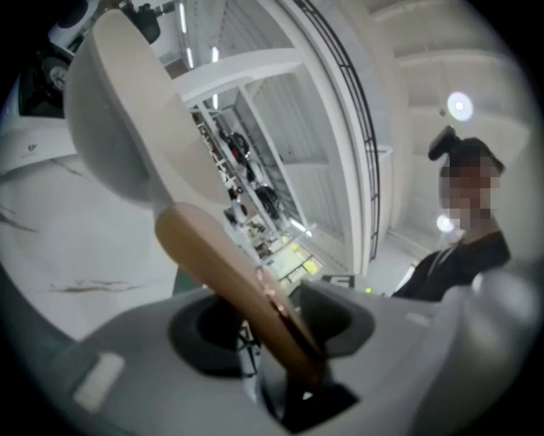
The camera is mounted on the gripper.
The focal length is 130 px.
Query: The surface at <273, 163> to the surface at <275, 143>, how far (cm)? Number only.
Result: 193.2
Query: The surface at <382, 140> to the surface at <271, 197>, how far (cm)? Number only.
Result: 480.8
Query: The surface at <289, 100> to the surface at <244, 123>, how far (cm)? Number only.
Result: 106.9
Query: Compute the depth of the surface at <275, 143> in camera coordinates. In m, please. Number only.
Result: 2.923
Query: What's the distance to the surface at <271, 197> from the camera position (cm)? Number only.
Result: 143.8
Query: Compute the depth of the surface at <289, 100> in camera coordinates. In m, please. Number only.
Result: 1.699
